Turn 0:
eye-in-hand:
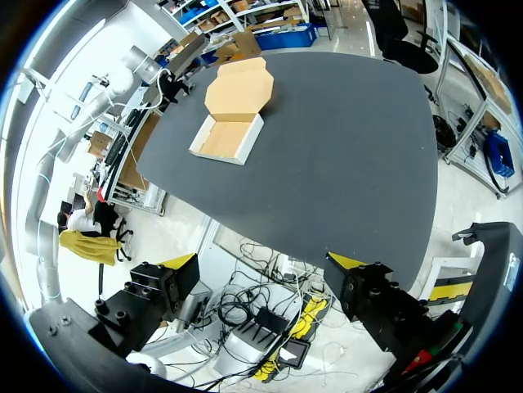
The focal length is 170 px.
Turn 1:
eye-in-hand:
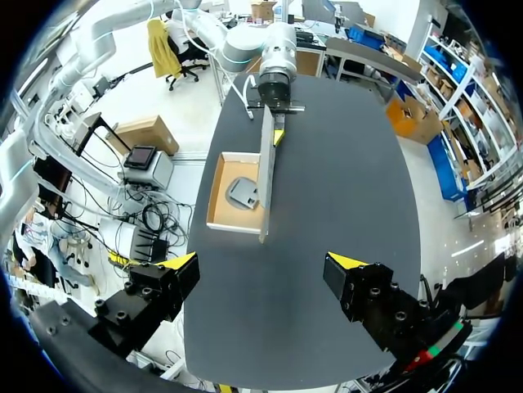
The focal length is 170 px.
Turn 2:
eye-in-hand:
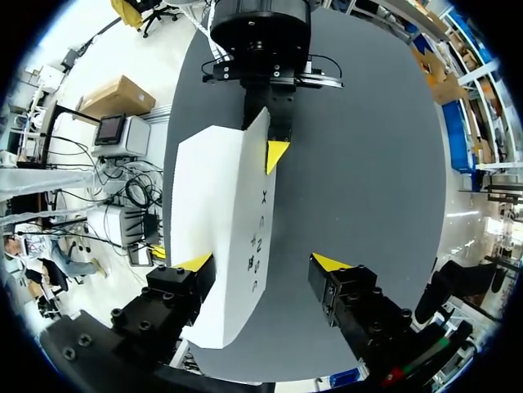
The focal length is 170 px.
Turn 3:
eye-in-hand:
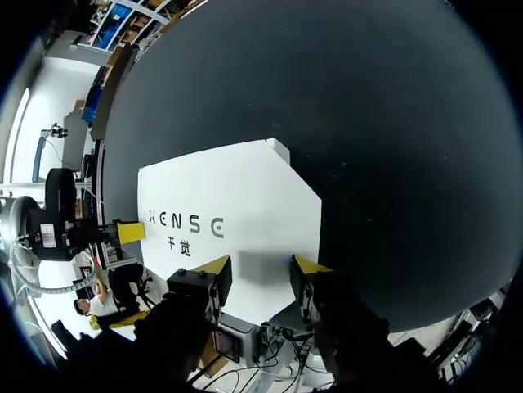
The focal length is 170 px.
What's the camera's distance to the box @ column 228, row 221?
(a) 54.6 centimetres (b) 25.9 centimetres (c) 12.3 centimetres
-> (c)
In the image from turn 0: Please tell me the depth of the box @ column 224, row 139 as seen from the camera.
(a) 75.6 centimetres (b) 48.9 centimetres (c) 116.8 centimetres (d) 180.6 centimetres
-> (b)
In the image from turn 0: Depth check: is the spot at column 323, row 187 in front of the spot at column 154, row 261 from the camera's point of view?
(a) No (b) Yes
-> (b)
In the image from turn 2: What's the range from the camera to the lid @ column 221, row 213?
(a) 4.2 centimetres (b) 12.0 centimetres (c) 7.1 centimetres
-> (b)
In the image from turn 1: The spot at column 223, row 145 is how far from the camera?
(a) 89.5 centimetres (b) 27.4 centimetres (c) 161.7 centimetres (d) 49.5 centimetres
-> (d)
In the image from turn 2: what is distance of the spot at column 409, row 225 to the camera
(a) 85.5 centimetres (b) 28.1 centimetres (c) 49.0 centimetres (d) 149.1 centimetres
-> (b)
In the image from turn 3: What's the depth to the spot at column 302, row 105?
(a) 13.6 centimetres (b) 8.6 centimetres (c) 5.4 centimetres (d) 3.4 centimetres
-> (a)
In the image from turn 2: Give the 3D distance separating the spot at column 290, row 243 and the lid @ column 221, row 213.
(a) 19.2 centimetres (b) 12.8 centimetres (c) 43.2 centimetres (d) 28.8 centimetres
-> (a)
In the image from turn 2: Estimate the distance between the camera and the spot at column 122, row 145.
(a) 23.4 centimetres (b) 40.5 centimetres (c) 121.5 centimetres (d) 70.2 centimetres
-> (d)
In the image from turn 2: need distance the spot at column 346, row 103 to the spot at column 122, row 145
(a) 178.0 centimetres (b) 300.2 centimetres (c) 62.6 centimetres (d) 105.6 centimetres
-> (d)
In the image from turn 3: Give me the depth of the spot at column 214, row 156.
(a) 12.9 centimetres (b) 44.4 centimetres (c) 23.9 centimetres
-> (a)
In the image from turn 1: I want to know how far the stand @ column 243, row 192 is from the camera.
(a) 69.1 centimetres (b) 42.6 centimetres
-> (b)
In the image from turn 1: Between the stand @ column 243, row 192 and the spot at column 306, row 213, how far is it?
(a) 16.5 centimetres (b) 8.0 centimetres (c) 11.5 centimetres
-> (a)
